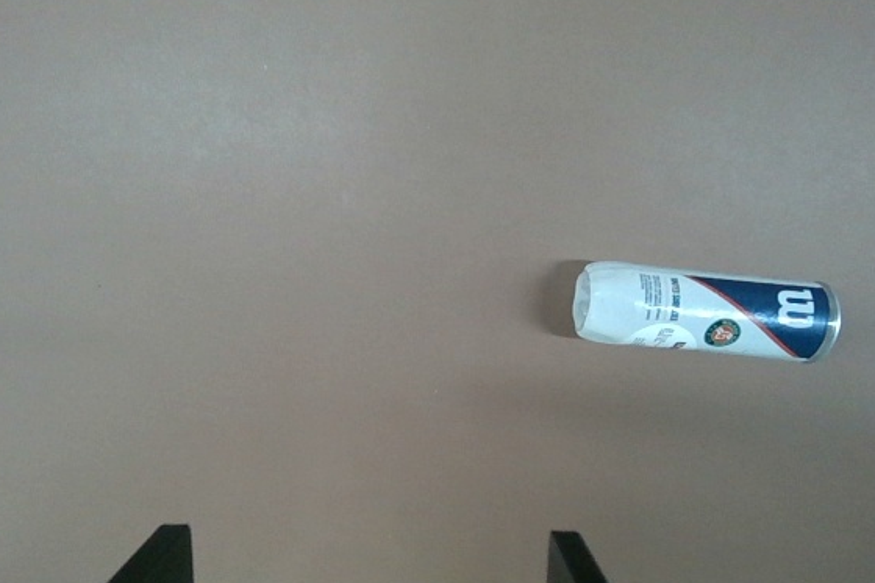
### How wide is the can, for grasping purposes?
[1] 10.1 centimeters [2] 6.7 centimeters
2

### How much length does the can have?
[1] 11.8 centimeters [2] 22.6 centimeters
2

